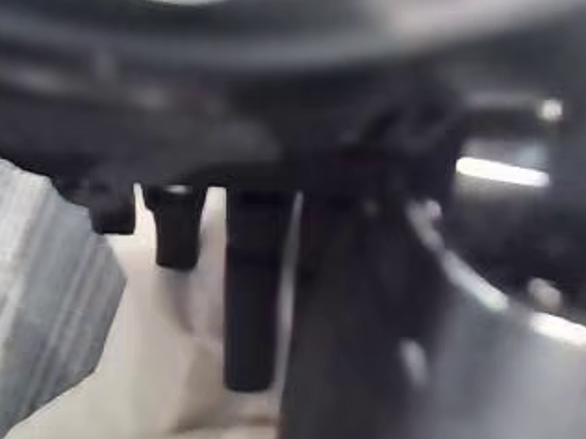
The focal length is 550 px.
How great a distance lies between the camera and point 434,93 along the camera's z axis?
5.5 centimetres

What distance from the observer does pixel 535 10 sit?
51 millimetres

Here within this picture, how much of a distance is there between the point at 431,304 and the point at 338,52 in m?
0.023

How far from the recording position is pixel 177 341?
12.2 centimetres

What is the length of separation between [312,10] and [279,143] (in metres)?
0.016

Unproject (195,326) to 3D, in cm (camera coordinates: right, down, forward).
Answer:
(-2.1, 2.4, 11.9)

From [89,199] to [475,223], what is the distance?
0.057m

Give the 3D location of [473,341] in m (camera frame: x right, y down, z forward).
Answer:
(0.015, 0.010, 0.046)

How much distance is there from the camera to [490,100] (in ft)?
0.182

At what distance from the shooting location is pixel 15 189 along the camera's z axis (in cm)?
54.2

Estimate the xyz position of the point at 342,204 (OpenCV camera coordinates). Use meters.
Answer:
(0.006, -0.002, 0.066)

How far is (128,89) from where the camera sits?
0.177ft

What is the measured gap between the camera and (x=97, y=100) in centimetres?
5.5

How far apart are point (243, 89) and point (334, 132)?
0.035ft

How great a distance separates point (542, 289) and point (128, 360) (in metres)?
0.111

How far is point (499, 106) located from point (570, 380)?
0.026m

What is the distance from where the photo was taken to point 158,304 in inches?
4.80

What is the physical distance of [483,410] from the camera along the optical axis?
0.152 ft
